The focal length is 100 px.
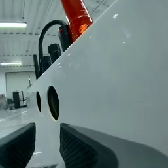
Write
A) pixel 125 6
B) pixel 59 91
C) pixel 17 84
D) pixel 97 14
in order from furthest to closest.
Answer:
1. pixel 17 84
2. pixel 97 14
3. pixel 59 91
4. pixel 125 6

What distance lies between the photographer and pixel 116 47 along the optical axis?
0.110 meters

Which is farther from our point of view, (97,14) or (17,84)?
(17,84)

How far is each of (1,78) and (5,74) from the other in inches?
12.14

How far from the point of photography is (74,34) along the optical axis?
7.55 inches

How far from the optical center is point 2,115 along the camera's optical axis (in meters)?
2.374

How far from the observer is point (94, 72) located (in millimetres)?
143

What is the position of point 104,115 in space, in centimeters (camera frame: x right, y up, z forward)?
(2.9, -4.3, 13.8)

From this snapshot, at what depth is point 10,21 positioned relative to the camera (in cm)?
172.7

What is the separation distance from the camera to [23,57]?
418.4cm

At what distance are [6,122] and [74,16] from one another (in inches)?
94.23

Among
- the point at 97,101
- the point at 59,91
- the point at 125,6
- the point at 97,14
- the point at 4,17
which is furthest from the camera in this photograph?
the point at 97,14

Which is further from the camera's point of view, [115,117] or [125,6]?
[115,117]

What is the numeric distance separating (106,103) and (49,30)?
12.411 feet

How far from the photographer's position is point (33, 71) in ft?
16.568

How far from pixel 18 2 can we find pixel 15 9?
22.7 centimetres

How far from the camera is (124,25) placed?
9.7 cm

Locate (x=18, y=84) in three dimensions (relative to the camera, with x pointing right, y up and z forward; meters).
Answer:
(-3.466, -0.101, 4.515)

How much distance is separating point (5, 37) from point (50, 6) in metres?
1.859

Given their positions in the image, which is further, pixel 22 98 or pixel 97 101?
pixel 22 98

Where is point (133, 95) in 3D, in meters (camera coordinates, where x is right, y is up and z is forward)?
(0.050, -0.012, 0.104)

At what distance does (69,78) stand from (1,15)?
123.02 inches

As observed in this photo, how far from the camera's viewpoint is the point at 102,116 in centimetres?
14.1
